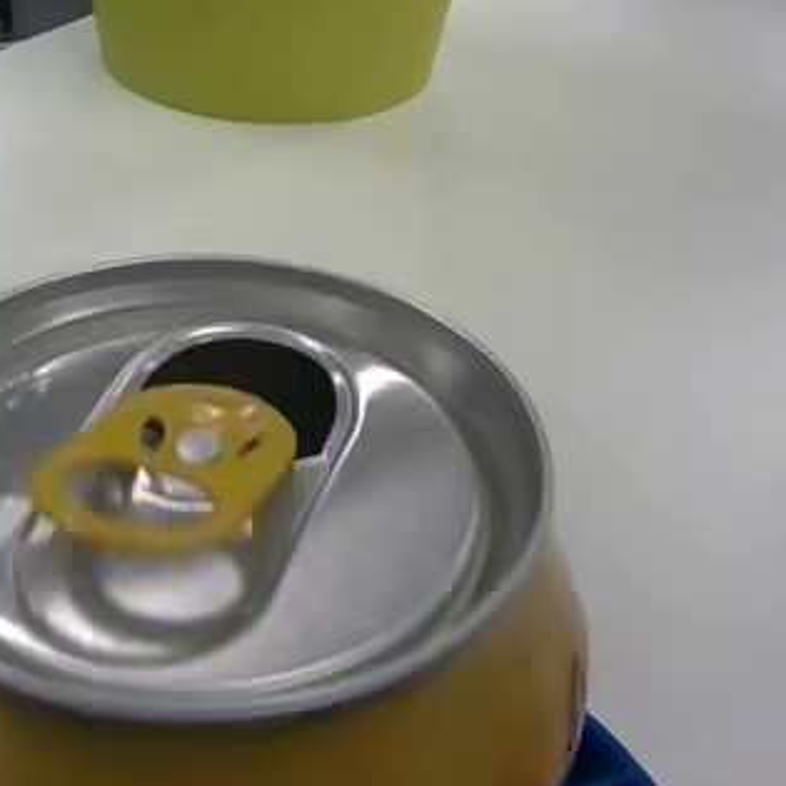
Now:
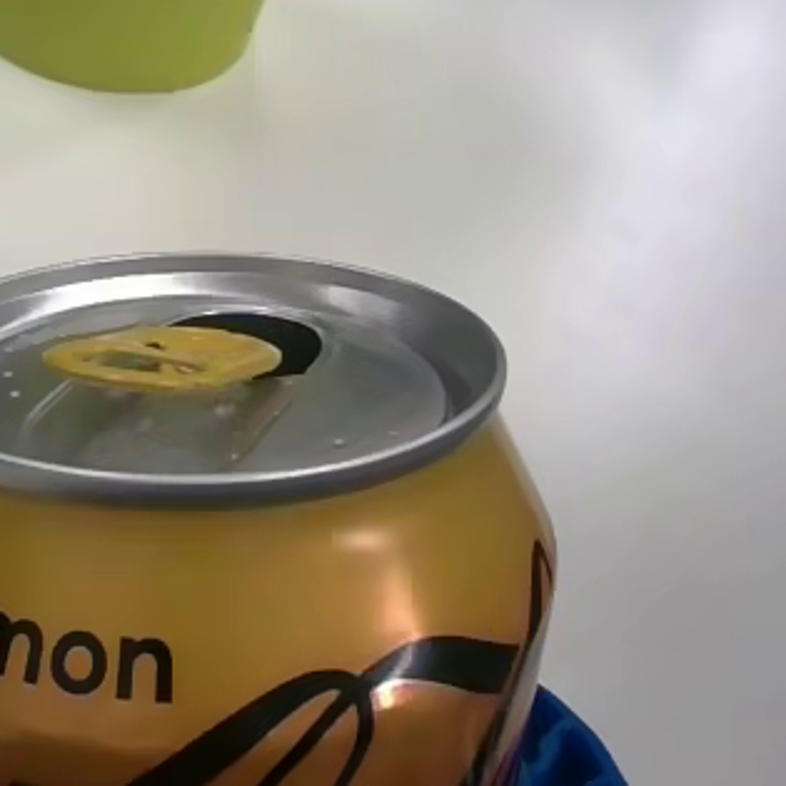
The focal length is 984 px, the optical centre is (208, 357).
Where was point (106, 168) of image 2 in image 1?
[261, 192]
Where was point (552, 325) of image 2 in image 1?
out of view
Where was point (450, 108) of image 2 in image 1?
[680, 127]
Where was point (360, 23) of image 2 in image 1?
[557, 59]
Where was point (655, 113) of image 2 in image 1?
out of view
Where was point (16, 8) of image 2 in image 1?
[159, 39]
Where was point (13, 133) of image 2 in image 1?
[156, 164]
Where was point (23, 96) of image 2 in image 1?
[169, 133]
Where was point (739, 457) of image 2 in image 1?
out of view
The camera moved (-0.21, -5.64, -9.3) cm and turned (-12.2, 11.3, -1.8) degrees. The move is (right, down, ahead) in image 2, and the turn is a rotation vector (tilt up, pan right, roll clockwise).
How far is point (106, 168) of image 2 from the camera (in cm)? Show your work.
In image 1: (261, 192)
Lens distortion: small
Corrected for the turn = (261, 192) rotated by (12.2, -11.3, 1.8) degrees = (71, -39)
Disparity in y = -39 − 168 = -207 px
Pixels from centre = -39 − 357 = -396 px
Depth = (focal length × move down − pixels from centre × move ahead) / disparity = (984 × (-5.64) − (-396) × (-9.3)) / (-207) = (-5549.76 − 3682.8) / (-207) = -9232.56 / (-207) = 44.6 cm
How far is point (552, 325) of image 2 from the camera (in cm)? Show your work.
In image 1: out of view, so can't triangulate
Depth by eye ≈ 43.6 cm
